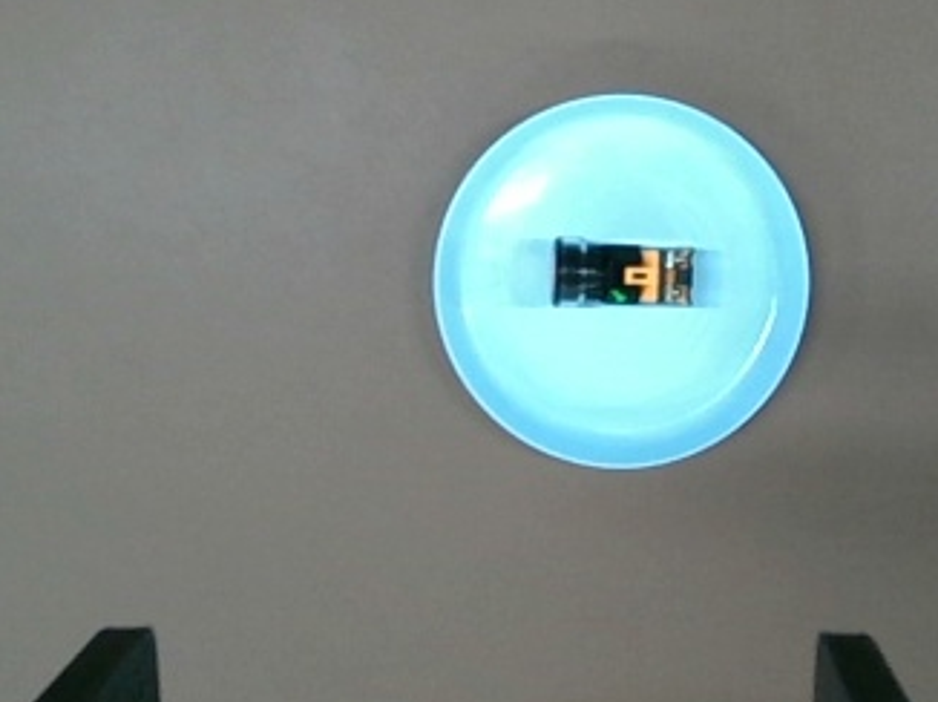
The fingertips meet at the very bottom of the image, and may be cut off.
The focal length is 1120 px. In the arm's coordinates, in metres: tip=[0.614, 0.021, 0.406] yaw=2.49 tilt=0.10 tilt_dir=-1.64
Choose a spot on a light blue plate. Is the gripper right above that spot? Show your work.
Light blue plate: pixel (608, 384)
Going straight down, the gripper lands at: (582, 392)
Gap right in the picture: about 0.013 m
Gap up in the picture: about 0.004 m
Picture right, in the arm's axes = (cos(yaw), sin(yaw)) = (cos(2.49), sin(2.49)) = (-0.795, 0.606)
Picture up, in the arm's axes = (-sin(yaw), cos(yaw)) = (-0.606, -0.795)
Move = gap right * picture right + gap up * picture up = 0.013 * (-0.795, 0.606) + 0.004 * (-0.606, -0.795) = (-0.013, 0.005) m
Target = tip + move = (0.614, 0.021) + (-0.013, 0.005) = (0.601, 0.026) m
Distance to move = sqrt((-0.013)^2 + 0.005^2) = 0.014 m
Lined up (within 0.02 m)? 0.014 < 0.02, so yes
